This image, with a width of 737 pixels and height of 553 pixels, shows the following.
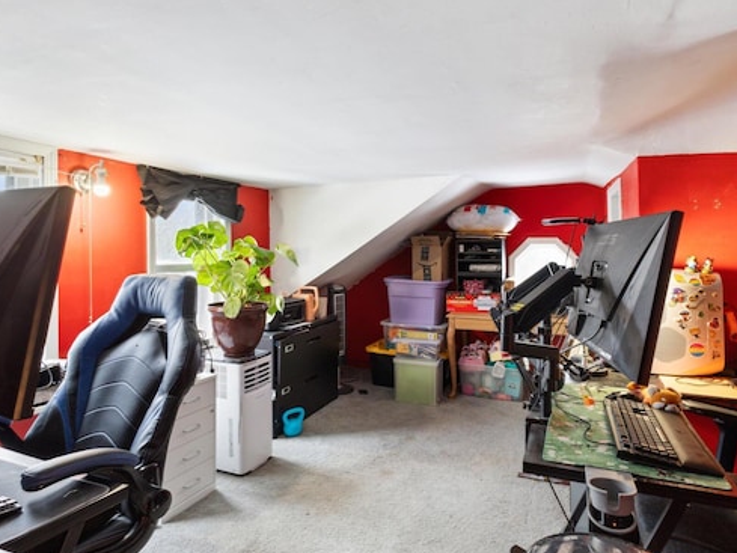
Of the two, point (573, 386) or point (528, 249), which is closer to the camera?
point (573, 386)

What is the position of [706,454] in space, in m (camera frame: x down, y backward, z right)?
(0.43, -1.09, 0.82)

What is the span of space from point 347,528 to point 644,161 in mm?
2319

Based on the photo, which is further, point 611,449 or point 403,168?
point 403,168

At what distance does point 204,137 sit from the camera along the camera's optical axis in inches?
94.8

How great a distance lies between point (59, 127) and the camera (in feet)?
7.21

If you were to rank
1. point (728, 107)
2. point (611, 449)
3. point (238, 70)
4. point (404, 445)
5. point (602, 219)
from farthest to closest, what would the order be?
point (602, 219) > point (404, 445) > point (728, 107) > point (238, 70) > point (611, 449)

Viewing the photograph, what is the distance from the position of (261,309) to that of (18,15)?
1846 millimetres

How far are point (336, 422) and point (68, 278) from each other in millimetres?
2041

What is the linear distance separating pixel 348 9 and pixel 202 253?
190cm

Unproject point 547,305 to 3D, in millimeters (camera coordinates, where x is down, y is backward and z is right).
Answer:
(85, -1335, 528)

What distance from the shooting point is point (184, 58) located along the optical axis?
144 centimetres

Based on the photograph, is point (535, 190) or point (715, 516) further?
point (535, 190)

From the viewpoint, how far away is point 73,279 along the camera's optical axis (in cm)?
265

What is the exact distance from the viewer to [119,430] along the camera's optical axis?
147 cm

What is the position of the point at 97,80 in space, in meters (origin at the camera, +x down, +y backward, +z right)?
(-0.68, -1.62, -0.95)

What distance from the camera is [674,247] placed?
0.96 m

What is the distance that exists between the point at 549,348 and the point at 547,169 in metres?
2.45

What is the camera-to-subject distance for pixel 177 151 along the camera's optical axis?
8.90 ft

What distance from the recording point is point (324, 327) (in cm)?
387

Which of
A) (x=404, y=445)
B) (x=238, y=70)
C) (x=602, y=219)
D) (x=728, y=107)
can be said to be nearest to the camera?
(x=238, y=70)

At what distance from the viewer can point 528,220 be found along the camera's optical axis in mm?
4371

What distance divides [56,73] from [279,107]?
766mm
